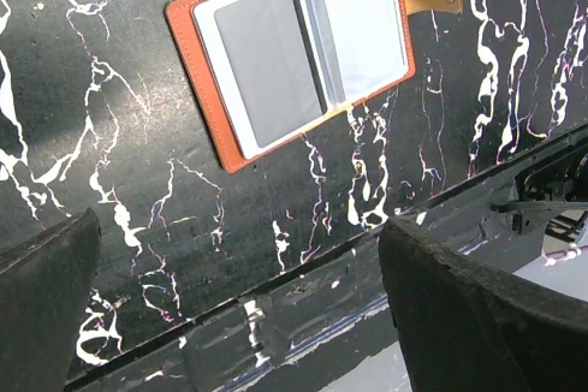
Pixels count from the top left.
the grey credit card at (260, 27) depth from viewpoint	26.4 cm.
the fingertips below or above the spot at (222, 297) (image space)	Above.
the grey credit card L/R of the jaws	Right.
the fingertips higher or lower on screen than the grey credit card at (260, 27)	Lower.
